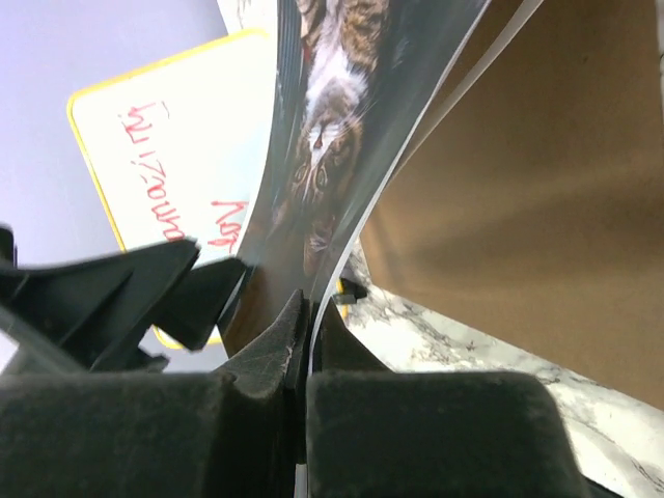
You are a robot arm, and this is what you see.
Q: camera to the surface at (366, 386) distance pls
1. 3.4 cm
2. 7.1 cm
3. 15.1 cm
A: 1
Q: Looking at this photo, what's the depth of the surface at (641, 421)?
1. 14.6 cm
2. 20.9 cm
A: 2
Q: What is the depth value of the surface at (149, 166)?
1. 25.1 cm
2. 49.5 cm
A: 2
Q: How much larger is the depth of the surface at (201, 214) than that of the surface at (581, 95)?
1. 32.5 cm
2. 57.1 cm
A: 1
